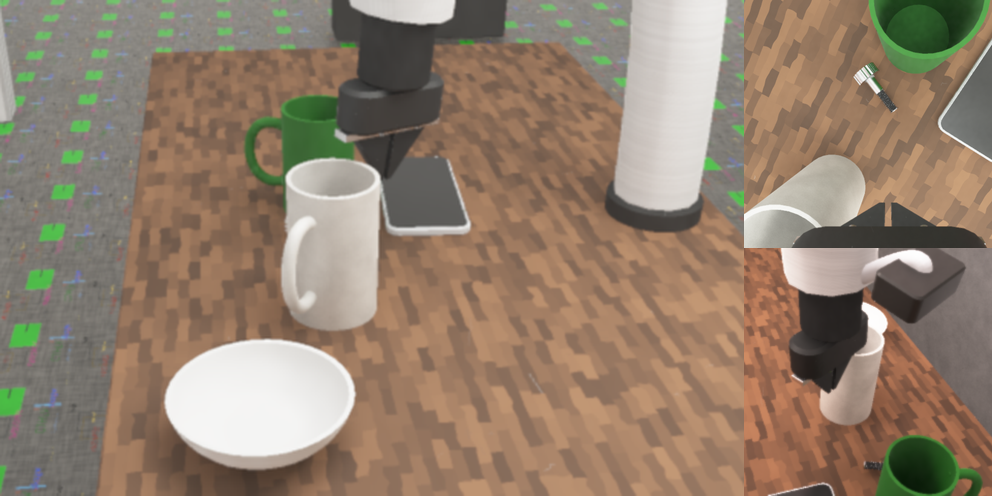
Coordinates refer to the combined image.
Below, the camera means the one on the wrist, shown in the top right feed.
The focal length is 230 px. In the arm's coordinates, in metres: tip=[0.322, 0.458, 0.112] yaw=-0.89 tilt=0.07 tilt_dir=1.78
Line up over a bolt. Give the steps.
Bolt: pixel (870, 78)
Going straight down, the gripper lands at: (892, 166)
Error right in the picture ≈ -0.019 m
Error up in the picture ≈ 0.090 m
Picture right, in the arm's axes = (cos(yaw), sin(yaw)) = (cos(-0.89), sin(-0.89)) = (0.629, -0.777)
Picture up, in the arm's axes = (-sin(yaw), cos(yaw)) = (0.777, 0.629)
Move = error right × picture right + error up × picture up = -0.019 × (0.629, -0.777) + 0.090 × (0.777, 0.629) = (0.058, 0.071) m
Goal = tip + move = (0.322, 0.458) + (0.058, 0.071) = (0.380, 0.529) m
Distance to move = √(0.058² + 0.071²) = 0.092 m
Lined up before the move (within 0.02 m)? 0.092 ≥ 0.02, so no
